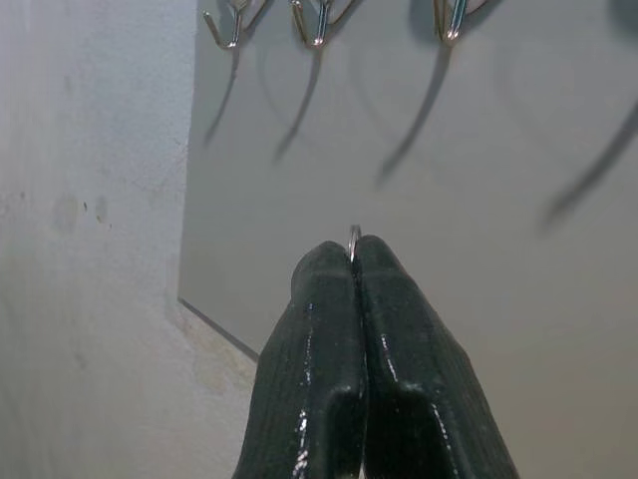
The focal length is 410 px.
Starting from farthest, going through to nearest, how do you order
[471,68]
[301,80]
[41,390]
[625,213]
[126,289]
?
[41,390] → [126,289] → [301,80] → [471,68] → [625,213]

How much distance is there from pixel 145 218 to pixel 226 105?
12.5 cm

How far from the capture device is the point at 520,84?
12.3 centimetres

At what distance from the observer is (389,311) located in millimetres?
68

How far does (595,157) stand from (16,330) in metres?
0.727

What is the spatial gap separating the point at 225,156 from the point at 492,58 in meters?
0.146

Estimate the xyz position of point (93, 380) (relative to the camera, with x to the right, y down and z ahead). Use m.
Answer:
(-0.226, 0.145, 0.402)

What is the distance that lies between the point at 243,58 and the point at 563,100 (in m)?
0.154

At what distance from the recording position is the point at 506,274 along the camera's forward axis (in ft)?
0.423

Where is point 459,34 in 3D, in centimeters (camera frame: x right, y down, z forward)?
(4.7, -6.7, 13.4)

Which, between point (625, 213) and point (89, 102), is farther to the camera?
point (89, 102)

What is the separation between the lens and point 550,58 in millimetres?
117

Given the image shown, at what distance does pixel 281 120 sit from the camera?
193 millimetres

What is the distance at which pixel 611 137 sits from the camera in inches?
4.29

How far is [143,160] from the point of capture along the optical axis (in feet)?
0.970

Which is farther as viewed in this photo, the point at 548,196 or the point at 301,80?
the point at 301,80

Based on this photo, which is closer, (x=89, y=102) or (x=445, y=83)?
(x=445, y=83)

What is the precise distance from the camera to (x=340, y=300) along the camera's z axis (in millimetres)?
70

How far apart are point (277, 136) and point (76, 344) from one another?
1.216 ft

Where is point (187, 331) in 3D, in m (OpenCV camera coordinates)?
(-0.088, 0.065, 0.270)

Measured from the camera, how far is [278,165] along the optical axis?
197mm

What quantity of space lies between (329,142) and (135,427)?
309 mm

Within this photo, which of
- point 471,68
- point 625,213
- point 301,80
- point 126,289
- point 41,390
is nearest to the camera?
point 625,213
